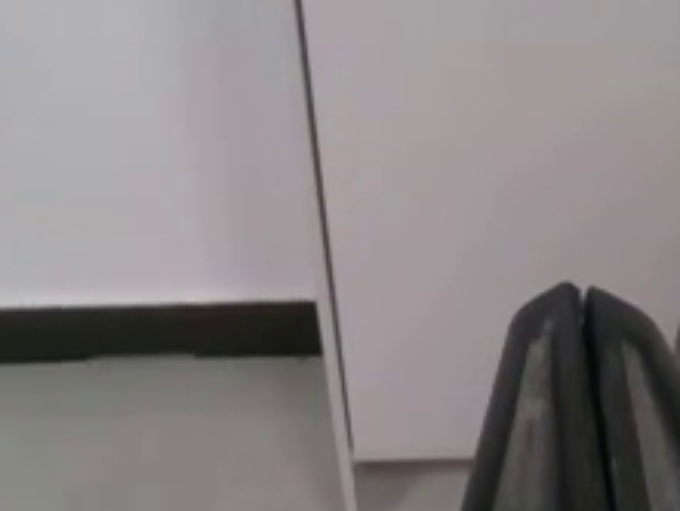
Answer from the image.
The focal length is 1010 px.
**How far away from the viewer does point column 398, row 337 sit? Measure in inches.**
Approx. 31.6 in.

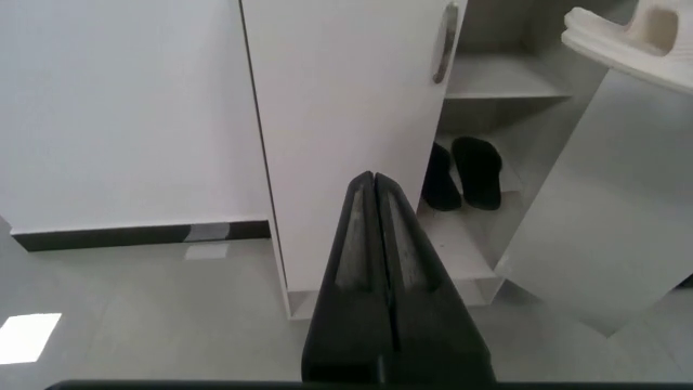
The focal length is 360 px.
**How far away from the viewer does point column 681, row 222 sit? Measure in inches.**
Approx. 23.1 in.

